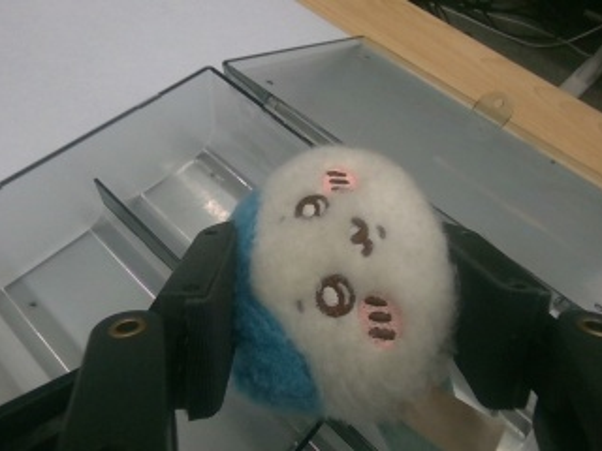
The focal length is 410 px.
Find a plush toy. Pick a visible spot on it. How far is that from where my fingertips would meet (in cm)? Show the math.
Where the fingertips would meet: pixel (321, 249), depth ≈ 11.2 cm
Plush toy: pixel (343, 290), depth ≈ 7.4 cm
Ahead = object depth - fingertip depth = 7.4 - 11.2 = -3.8 cm
Right of the fingertips ≈ 0.1 cm
Down from the fingertips ≈ 0.5 cm
Straight-line distance = √(ahead² + right² + down²) = √((-3.8)² + 0.1² + 0.5²) = 3.8 cm
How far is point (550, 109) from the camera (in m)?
0.273
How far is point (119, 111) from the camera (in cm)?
21.2
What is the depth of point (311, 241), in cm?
7.6
